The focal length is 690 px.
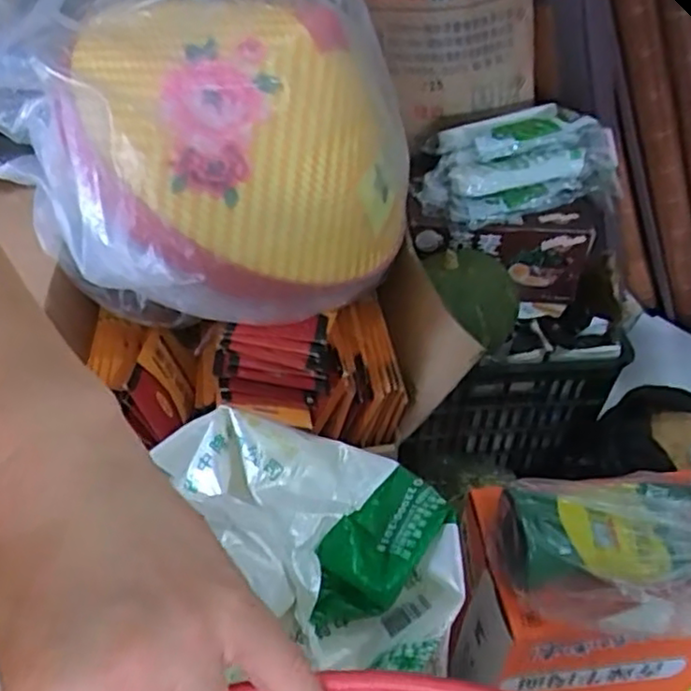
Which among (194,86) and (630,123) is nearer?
(194,86)

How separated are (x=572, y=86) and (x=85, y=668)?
1097mm

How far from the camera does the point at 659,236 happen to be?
1333mm

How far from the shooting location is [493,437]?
1069 mm

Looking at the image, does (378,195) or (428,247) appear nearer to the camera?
(378,195)

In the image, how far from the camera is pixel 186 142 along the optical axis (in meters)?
0.654

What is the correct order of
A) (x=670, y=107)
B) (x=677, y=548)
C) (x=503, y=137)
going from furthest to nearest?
(x=670, y=107) > (x=503, y=137) > (x=677, y=548)

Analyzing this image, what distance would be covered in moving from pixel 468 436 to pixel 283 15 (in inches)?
25.73

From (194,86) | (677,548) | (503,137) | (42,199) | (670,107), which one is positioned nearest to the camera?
(677,548)

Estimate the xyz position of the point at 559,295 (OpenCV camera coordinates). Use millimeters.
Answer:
(319, -75, 1025)

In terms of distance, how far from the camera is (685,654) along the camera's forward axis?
700mm

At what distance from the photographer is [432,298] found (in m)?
0.802

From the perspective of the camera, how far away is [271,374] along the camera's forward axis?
74.2 centimetres

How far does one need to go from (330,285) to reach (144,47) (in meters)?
0.294

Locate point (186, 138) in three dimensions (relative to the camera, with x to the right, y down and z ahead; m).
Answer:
(-0.151, -0.197, 0.653)

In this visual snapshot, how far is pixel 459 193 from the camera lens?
91.3 cm

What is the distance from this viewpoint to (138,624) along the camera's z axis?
0.640ft

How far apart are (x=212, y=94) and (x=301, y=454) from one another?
35.1 centimetres

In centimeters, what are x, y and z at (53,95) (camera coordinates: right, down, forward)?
(-27.5, -23.6, 65.0)

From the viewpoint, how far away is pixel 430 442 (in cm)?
103.5

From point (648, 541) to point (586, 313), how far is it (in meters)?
0.472

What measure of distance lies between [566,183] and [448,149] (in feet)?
0.590

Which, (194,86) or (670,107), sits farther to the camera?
(670,107)
